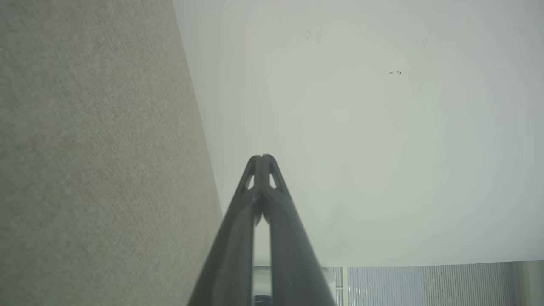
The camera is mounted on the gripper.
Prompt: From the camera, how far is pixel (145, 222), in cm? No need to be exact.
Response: 22 cm

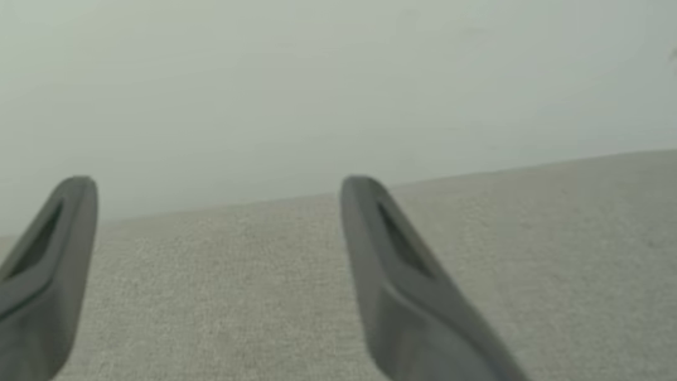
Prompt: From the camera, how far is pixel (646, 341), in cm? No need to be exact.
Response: 33 cm

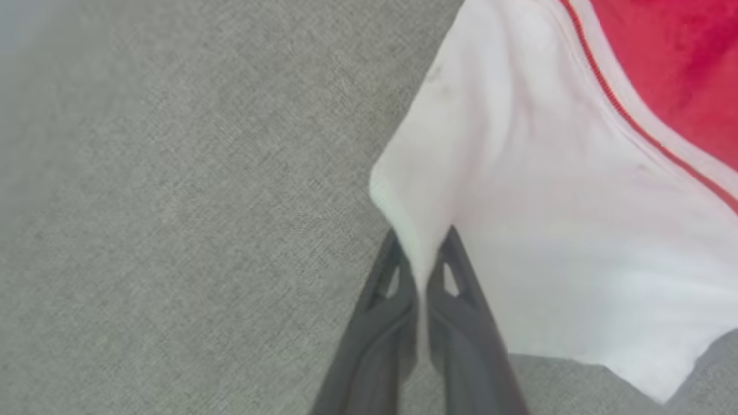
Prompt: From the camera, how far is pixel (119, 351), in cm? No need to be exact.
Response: 21 cm

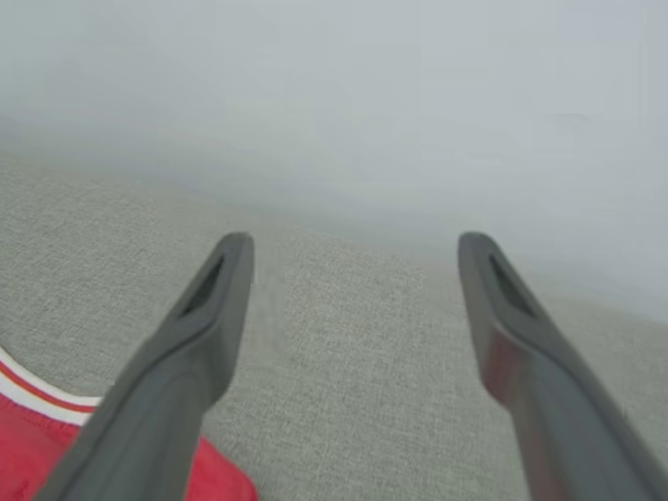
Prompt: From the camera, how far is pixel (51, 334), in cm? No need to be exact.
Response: 28 cm

